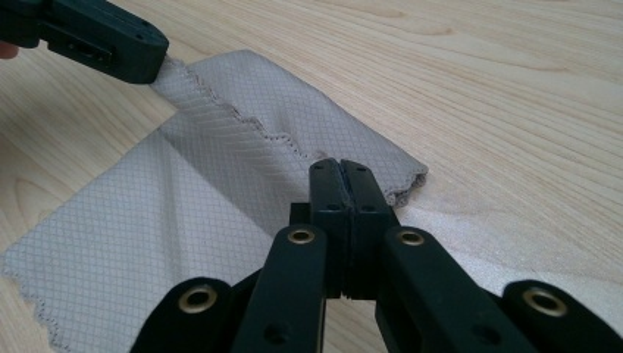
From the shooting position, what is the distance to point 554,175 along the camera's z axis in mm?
140

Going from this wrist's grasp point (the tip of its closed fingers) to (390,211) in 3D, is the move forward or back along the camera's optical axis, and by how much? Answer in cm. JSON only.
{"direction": "back", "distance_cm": 3.6}

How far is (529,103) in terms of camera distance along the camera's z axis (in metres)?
0.161

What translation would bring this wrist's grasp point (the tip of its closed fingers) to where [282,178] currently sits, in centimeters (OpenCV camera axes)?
(-2.0, -0.6, 1.5)

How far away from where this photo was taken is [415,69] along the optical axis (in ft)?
0.595

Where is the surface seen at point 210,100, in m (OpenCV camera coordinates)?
(-0.041, -0.031, 0.132)

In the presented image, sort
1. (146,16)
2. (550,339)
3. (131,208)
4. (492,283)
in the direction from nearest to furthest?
(550,339) < (492,283) < (131,208) < (146,16)

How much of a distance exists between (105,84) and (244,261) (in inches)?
6.43

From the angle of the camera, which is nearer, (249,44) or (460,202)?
(460,202)

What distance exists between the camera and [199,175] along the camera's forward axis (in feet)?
0.517

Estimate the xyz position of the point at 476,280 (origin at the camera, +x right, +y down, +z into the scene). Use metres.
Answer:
(0.064, 0.040, 0.122)

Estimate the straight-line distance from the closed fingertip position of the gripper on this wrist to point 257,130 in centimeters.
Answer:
4.1

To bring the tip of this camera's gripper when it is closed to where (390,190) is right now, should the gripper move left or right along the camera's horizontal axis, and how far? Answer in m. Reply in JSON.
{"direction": "right", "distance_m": 0.021}

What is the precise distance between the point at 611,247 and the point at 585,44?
0.394 ft

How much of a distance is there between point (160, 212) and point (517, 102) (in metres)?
0.184

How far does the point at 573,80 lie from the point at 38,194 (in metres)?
0.287

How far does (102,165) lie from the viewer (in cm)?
17.2

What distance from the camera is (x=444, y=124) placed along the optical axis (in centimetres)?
16.0

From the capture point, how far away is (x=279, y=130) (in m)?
0.143

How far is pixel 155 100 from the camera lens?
0.193 metres

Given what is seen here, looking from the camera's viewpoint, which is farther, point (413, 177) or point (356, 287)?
point (413, 177)

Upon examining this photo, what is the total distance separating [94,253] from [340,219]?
13.0 cm

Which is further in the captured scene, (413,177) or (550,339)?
(413,177)

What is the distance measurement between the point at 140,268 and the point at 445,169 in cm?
14.4

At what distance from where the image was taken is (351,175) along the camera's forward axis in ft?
0.304

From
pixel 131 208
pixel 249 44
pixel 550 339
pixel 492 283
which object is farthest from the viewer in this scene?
pixel 249 44

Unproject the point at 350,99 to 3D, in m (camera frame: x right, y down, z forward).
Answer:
(0.022, -0.042, 0.175)
